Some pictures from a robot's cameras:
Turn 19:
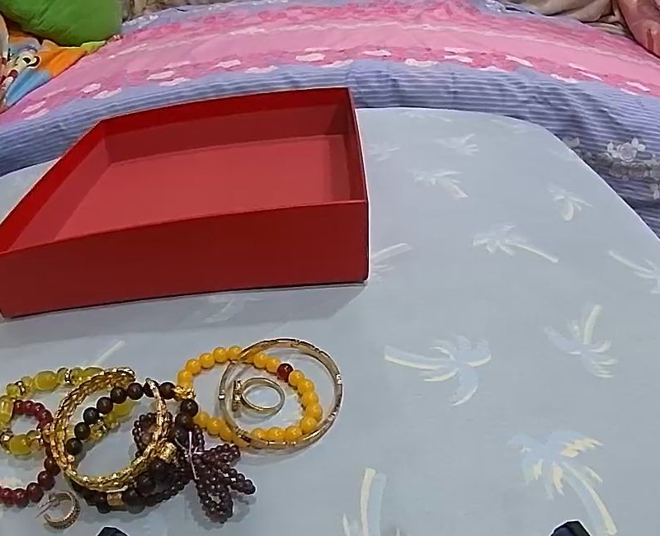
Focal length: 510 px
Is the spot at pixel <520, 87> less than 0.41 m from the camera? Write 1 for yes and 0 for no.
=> 0
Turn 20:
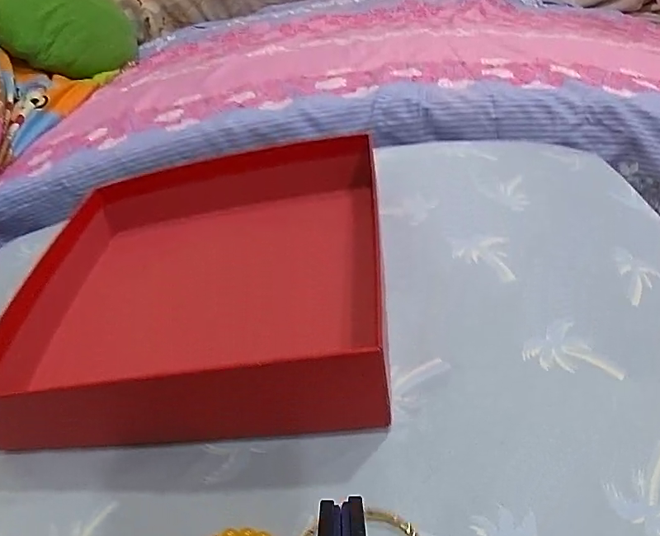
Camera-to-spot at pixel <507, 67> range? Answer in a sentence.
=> From the viewpoint of this photo, the spot at pixel <507, 67> is 0.579 m away.
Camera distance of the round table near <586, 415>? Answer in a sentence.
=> Seen from the camera, the round table near <586, 415> lies at a depth of 0.210 m.
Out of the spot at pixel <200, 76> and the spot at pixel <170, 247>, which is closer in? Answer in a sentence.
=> The nearer to the camera, of the spot at pixel <200, 76> and the spot at pixel <170, 247>, is the spot at pixel <170, 247>.
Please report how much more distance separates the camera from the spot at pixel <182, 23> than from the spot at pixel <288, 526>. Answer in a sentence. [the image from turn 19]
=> With the spot at pixel <288, 526> set to zero depth, the spot at pixel <182, 23> sits at 0.850 m.
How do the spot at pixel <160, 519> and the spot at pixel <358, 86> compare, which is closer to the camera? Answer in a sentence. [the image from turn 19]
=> Measured from the camera, the closer of the spot at pixel <160, 519> and the spot at pixel <358, 86> is the spot at pixel <160, 519>.
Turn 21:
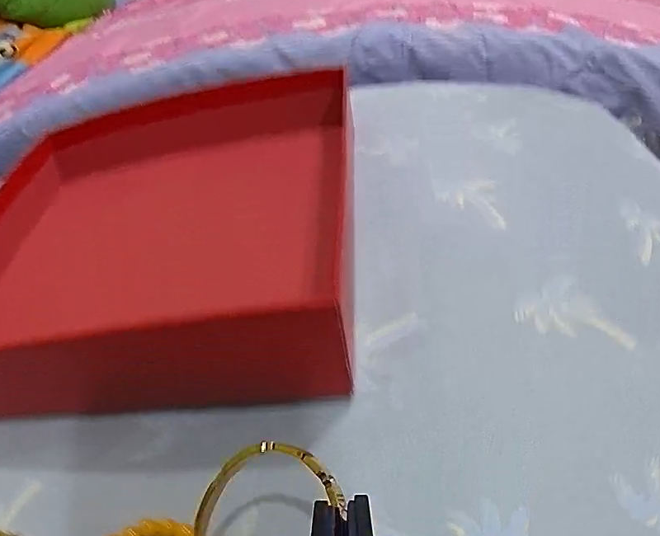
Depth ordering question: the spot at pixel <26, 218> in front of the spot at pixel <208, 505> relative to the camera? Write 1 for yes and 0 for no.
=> 0
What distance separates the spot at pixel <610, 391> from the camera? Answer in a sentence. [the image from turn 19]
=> By my estimate, the spot at pixel <610, 391> is 0.216 m from the camera.
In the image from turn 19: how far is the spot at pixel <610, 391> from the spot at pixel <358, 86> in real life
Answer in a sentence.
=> The 3D distance between the spot at pixel <358, 86> and the spot at pixel <610, 391> comes to 0.455 m.
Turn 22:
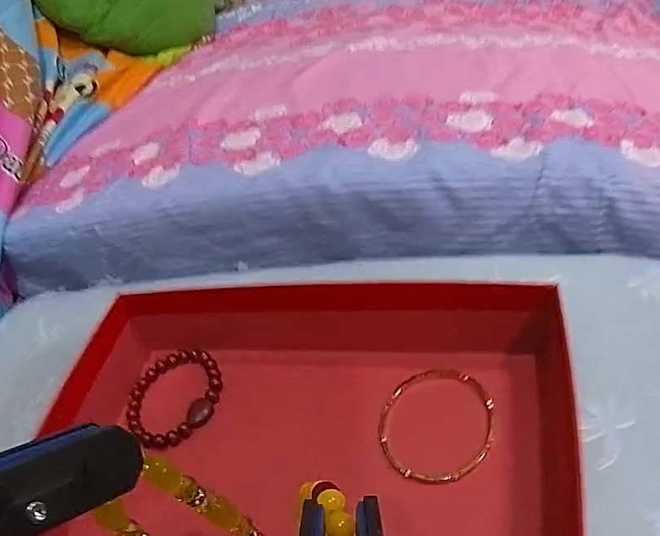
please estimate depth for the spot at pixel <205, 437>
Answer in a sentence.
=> The camera sees the spot at pixel <205, 437> at a depth of 0.249 m.
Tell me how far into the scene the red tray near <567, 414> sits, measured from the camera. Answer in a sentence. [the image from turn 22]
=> Seen from the camera, the red tray near <567, 414> lies at a depth of 0.172 m.
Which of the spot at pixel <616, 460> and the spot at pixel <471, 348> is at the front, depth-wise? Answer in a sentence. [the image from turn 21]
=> Comparing the spot at pixel <616, 460> with the spot at pixel <471, 348>, the nearer to the camera is the spot at pixel <616, 460>.
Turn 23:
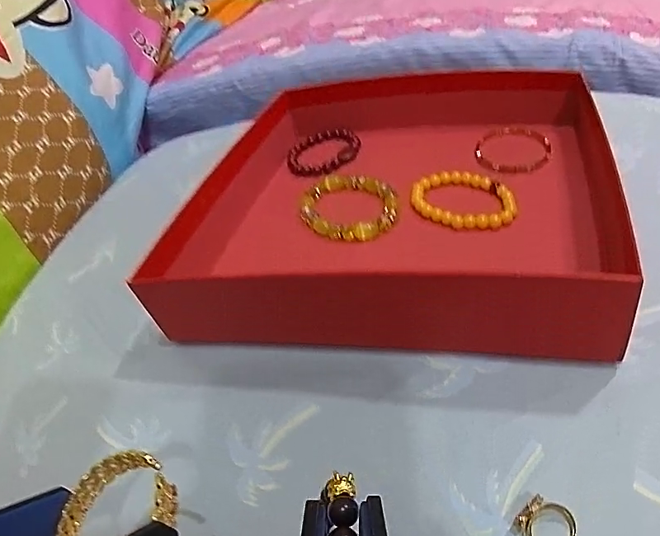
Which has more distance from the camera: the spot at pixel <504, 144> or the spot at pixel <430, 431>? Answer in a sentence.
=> Depth comparison of the spot at pixel <430, 431> and the spot at pixel <504, 144>: the farther is the spot at pixel <504, 144>.
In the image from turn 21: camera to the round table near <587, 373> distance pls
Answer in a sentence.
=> The scene depth at the round table near <587, 373> is 0.182 m.
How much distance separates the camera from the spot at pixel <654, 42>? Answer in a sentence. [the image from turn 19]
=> By my estimate, the spot at pixel <654, 42> is 0.948 m from the camera.
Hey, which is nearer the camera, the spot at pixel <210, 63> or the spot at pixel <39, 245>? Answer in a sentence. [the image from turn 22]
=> Of the spot at pixel <210, 63> and the spot at pixel <39, 245>, the lower depth value goes to the spot at pixel <39, 245>.
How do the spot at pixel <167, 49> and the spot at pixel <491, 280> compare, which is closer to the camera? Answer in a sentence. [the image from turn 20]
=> Of the spot at pixel <491, 280> and the spot at pixel <167, 49>, the one nearer the lens is the spot at pixel <491, 280>.
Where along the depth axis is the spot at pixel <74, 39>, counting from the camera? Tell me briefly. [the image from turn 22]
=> The depth of the spot at pixel <74, 39> is 0.739 m.
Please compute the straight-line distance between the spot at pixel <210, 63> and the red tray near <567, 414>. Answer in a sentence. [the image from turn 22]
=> Going straight from the spot at pixel <210, 63> to the red tray near <567, 414> covers 0.709 m.
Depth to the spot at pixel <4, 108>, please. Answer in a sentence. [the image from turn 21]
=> The estimated depth of the spot at pixel <4, 108> from the camera is 0.531 m.
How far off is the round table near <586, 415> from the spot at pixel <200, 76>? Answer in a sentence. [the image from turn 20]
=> The distance from the spot at pixel <200, 76> to the round table near <586, 415> is 0.721 m.
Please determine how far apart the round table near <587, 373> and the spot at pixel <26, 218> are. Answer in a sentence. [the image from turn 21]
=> Measured in 3D, the distance from the round table near <587, 373> to the spot at pixel <26, 218> is 0.369 m.
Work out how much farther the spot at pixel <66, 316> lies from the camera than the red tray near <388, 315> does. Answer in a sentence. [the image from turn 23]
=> The spot at pixel <66, 316> is more remote from the camera than the red tray near <388, 315> by 0.129 m.
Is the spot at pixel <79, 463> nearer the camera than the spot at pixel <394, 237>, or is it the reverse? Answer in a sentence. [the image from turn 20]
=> Between the spot at pixel <394, 237> and the spot at pixel <79, 463>, the nearer to the camera turns out to be the spot at pixel <79, 463>.
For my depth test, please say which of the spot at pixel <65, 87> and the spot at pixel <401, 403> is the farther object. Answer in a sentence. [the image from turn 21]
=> Between the spot at pixel <65, 87> and the spot at pixel <401, 403>, the more distant from the lens is the spot at pixel <65, 87>.
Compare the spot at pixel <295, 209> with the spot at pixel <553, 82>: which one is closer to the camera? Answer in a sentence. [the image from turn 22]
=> Out of the spot at pixel <295, 209> and the spot at pixel <553, 82>, closest to the camera is the spot at pixel <295, 209>.
